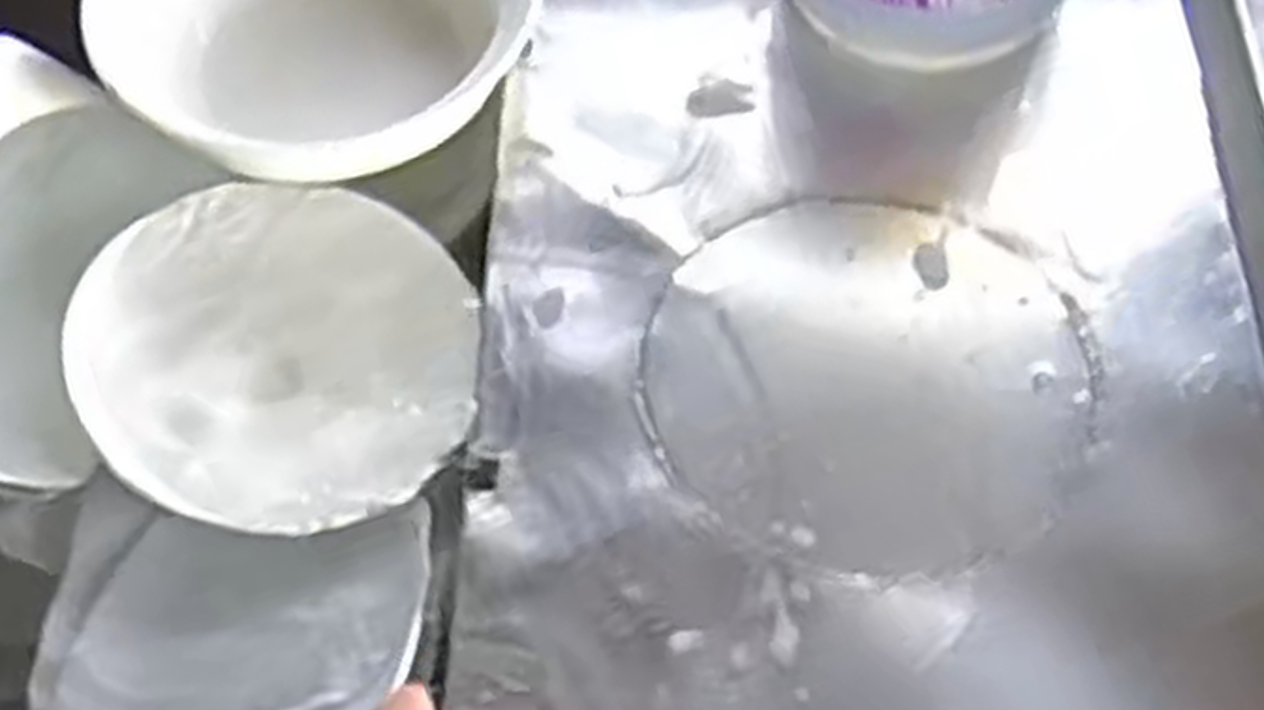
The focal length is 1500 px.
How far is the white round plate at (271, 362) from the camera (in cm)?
71.9
